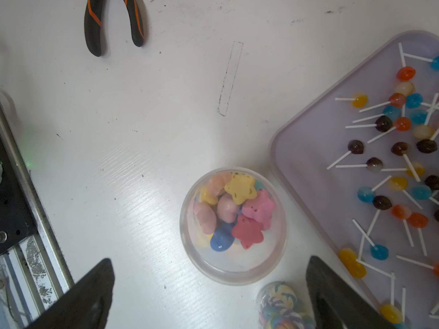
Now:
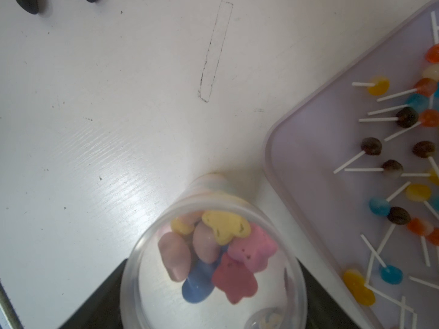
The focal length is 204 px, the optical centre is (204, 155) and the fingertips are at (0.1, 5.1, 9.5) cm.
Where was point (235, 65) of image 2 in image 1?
[246, 88]
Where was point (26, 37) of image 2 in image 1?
[91, 73]
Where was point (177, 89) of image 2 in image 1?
[201, 107]
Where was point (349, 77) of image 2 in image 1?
[335, 93]
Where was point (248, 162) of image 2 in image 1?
[257, 161]
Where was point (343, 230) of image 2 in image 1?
[337, 216]
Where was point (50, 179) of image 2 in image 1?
[105, 176]
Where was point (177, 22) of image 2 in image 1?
[201, 58]
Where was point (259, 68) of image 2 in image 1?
[264, 89]
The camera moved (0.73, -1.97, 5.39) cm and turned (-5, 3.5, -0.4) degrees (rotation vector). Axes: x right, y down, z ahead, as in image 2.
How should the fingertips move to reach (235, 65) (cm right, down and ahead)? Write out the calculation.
Same point in image 1: (246, 88)
Lens distortion: small
Without the rotation = (246, 88) rotated by (5, -3.5, 0.4) degrees = (235, 69)
Parallax in y = 69 - 65 = 4 px, too small to triangulate
Depth by eye ~ 18.8 cm
Right of the camera ~ 2.9 cm
Down from the camera ~ -7.7 cm
Offset = (right, down, depth) - fingertips = (2.9, -7.7, 18.8) - (0.1, 5.1, 9.5) = (2.8, -12.8, 9.3) cm
Between the fingers? no
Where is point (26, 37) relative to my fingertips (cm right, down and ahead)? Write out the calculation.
Same point in image 1: (91, 73)
Lens distortion: small
Without the rotation = (91, 73) rotated by (5, -3.5, 0.4) degrees = (70, 47)
Parallax in x = 70 - 26 = 44 px
Pixels from centre = 70 - 204 = -134 px
Depth = (focal length * move right - pixels from centre * move ahead) / parallax = (204 * 0.73 - (-134) * 5.39) / 44 = (148.92 - (-722.26)) / 44 = 871.18 / 44 = 19.8 cm
Right of the camera ~ -17.4 cm
Down from the camera ~ -10.7 cm
Offset = (right, down, depth) - fingertips = (-17.4, -10.7, 19.8) - (0.1, 5.1, 9.5) = (-17.5, -15.8, 10.3) cm
Between the fingers? no
